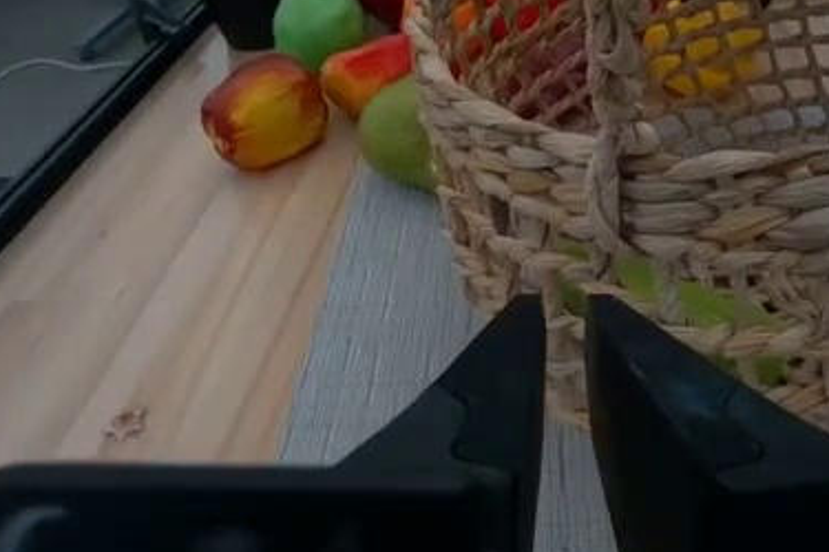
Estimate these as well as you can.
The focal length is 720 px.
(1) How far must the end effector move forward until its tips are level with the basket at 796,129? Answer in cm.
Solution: 33.3 cm
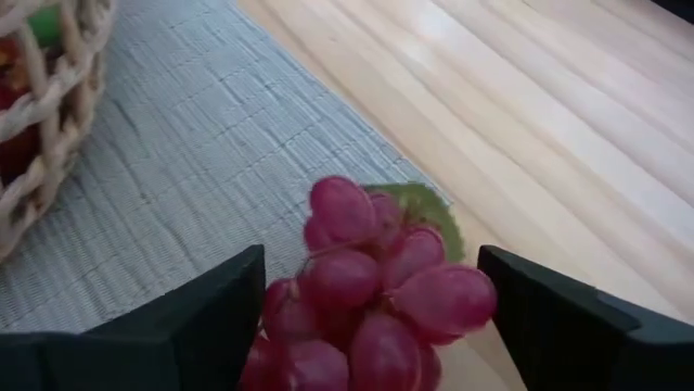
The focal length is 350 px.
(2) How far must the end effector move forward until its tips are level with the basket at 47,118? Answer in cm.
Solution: 2.7 cm
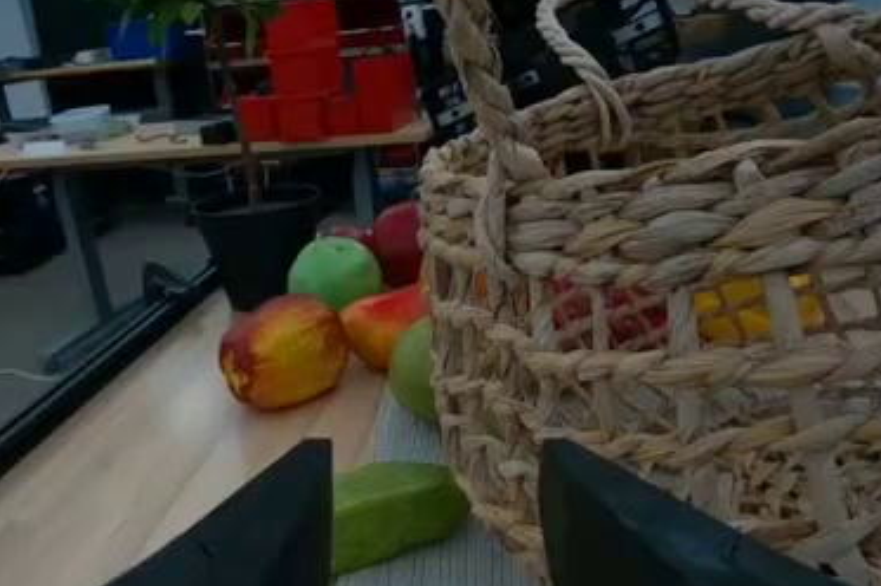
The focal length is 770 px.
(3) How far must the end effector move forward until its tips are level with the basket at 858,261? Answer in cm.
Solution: 6.8 cm
